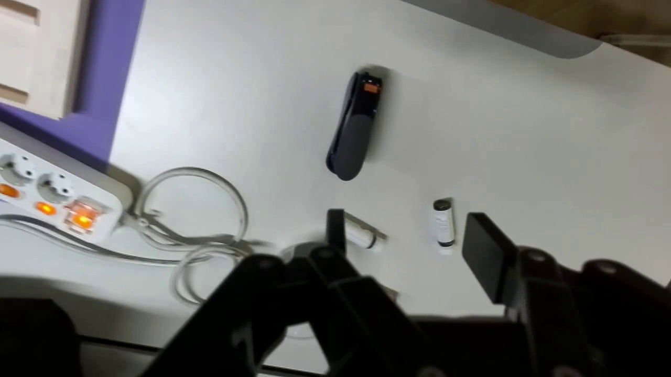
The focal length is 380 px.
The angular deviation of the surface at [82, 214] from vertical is 86°.
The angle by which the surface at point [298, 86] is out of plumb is 90°.
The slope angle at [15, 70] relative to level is 1°.
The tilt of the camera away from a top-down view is 21°.
